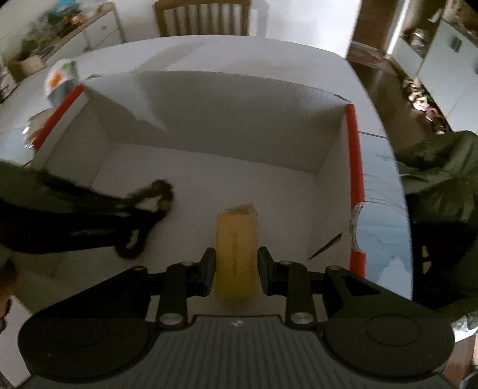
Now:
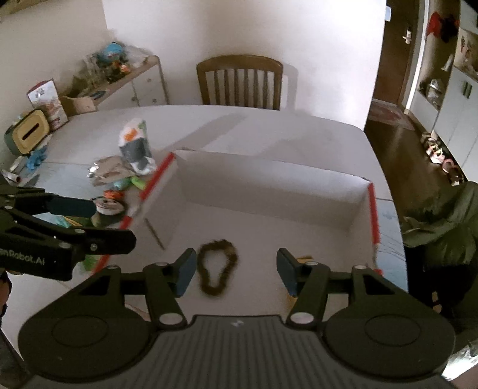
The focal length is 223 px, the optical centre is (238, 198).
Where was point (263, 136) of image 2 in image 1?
[220, 61]
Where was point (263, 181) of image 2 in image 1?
[207, 105]
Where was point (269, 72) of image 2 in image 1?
[235, 5]
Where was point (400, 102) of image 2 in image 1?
[381, 47]
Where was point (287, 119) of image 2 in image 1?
[251, 44]
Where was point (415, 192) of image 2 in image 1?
[397, 136]
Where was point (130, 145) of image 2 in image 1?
[57, 92]
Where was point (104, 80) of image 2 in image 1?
[55, 37]
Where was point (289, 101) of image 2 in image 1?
[258, 35]
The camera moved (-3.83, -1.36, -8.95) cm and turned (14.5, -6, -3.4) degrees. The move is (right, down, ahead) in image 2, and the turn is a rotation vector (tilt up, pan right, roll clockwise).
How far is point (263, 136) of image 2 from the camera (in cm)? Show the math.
Same point in image 1: (220, 61)
Lens distortion: too large to triangulate
Estimated depth ≈ 49.7 cm
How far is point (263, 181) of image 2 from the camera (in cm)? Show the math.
Same point in image 1: (207, 105)
Lens distortion: too large to triangulate
Estimated depth ≈ 29.9 cm
